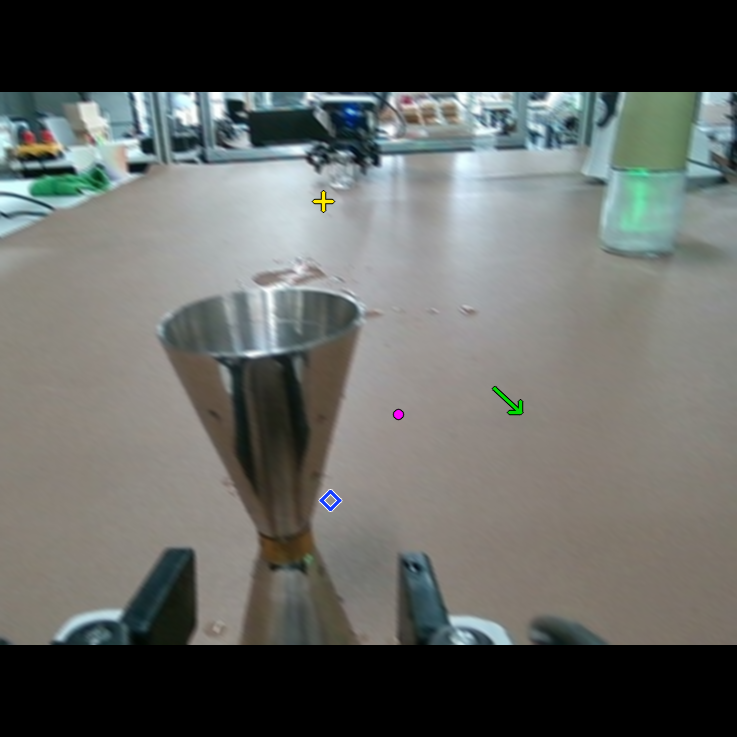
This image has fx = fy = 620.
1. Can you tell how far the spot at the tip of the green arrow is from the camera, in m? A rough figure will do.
0.35 m
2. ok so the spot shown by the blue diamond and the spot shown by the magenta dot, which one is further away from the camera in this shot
the spot shown by the magenta dot
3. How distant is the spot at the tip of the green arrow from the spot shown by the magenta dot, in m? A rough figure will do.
0.07 m
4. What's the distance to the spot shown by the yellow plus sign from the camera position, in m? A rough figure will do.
1.04 m
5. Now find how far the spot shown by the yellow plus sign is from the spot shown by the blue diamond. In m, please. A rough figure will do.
0.83 m
